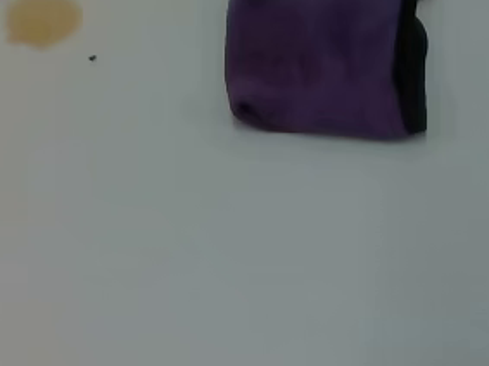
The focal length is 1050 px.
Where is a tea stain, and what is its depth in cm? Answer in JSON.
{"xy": [42, 18], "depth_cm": 60.4}
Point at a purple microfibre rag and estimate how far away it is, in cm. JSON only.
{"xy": [327, 47], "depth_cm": 57.3}
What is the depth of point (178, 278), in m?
0.523
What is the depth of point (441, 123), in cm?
57.4
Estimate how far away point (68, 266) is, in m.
0.525
